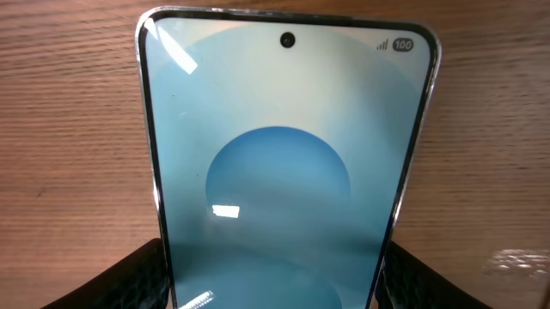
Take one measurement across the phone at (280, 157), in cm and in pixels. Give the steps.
Real size: about 7.0 cm
Endpoints: (151, 157), (411, 157)
Apparent size = 411 - 151 = 260 px
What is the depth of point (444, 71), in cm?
10.8
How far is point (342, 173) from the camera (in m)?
0.076
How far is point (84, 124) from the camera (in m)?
0.115
